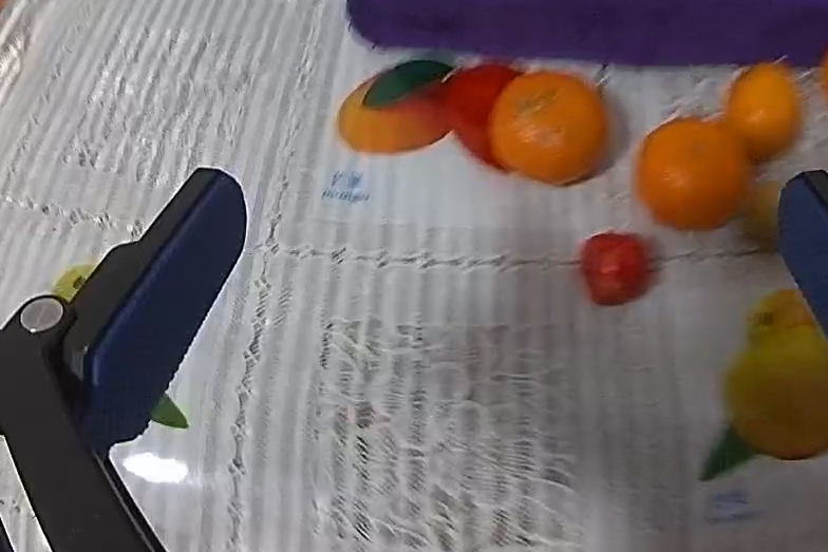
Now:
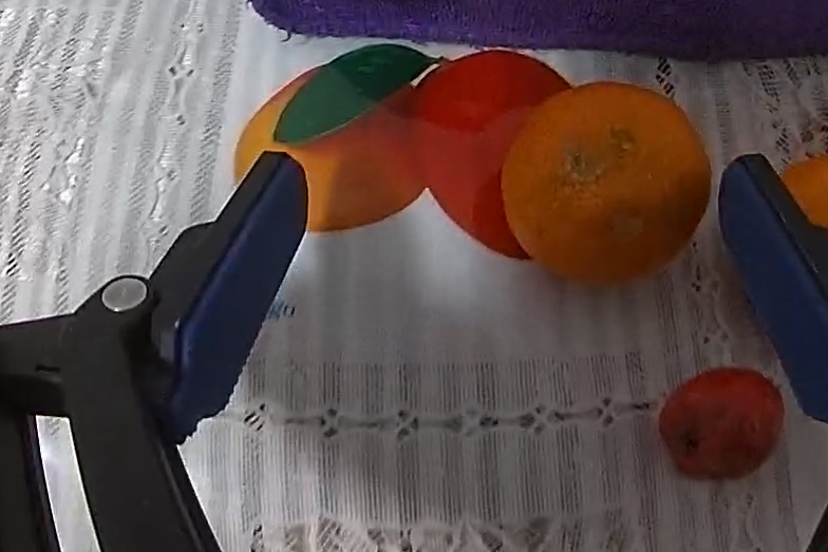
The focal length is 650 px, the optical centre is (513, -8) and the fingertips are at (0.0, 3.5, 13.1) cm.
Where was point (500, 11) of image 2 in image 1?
[500, 35]
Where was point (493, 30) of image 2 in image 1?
[496, 46]
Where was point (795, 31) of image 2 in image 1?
[705, 50]
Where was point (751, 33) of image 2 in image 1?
[673, 51]
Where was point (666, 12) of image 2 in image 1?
[612, 38]
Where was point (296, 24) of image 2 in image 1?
[376, 43]
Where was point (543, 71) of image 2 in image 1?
[525, 72]
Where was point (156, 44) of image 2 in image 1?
[288, 54]
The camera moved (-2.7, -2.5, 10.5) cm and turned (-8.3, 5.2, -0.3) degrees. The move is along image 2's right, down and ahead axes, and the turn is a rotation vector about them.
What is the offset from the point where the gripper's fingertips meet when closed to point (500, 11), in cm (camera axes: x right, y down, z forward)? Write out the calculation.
Same point in image 1: (500, 35)
Lens distortion: small
Corrected for the turn = (500, 35) rotated by (8.3, -5.2, 0.3) degrees = (441, -60)
Shift in y = -60 − 11 = -71 px
Pixels from centre = -60 − (-8) = -52 px
Depth = (focal length × move down − pixels from centre × move ahead) ÷ shift = (650 × (-2.5) − (-52) × 10.5) ÷ (-71) = (-1625 − (-546)) ÷ (-71) = -1079 ÷ (-71) = 15.2 cm
Right of the camera = (x − centre x) × depth ÷ focal length = (500 − 513) × 15.2 ÷ 650 = -0.3 cm
Down from the camera = (y − centre y) × depth ÷ focal length = (11 − (-8)) × 15.2 ÷ 650 = 0.4 cm
Offset = (right, down, depth) − fingertips = (-0.3, 0.4, 15.2) − (0.0, 3.5, 13.1) = (-0.3, -3.1, 2.1) cm
Between the fingers? no
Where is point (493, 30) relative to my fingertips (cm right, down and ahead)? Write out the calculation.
Same point in image 1: (496, 46)
Lens distortion: small
Corrected for the turn = (496, 46) rotated by (8.3, -5.2, 0.3) degrees = (437, -49)
Shift in y = -49 − 30 = -79 px
Pixels from centre = -49 − (-8) = -41 px
Depth = (focal length × move down − pixels from centre × move ahead) ÷ shift = (650 × (-2.5) − (-41) × 10.5) ÷ (-79) = (-1625 − (-430.5)) ÷ (-79) = -1194.5 ÷ (-79) = 15.1 cm
Right of the camera = (x − centre x) × depth ÷ focal length = (493 − 513) × 15.1 ÷ 650 = -0.5 cm
Down from the camera = (y − centre y) × depth ÷ focal length = (30 − (-8)) × 15.1 ÷ 650 = 0.9 cm
Offset = (right, down, depth) − fingertips = (-0.5, 0.9, 15.1) − (0.0, 3.5, 13.1) = (-0.5, -2.6, 2.0) cm
Between the fingers? no
